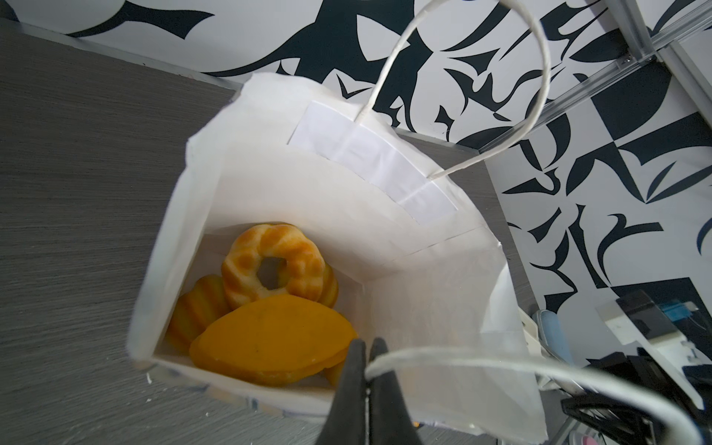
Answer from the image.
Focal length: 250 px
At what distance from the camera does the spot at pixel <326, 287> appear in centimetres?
around 27.5 cm
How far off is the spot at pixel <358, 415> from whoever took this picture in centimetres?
around 6.1 cm
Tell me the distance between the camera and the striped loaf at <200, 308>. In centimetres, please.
around 23.7 cm
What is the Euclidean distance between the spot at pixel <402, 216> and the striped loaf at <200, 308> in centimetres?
around 20.8 cm
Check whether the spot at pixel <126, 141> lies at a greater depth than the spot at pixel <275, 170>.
yes
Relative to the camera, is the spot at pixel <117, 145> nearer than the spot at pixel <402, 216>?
no
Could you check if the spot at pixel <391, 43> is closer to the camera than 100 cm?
yes
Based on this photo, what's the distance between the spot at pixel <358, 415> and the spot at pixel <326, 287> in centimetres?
around 21.9 cm
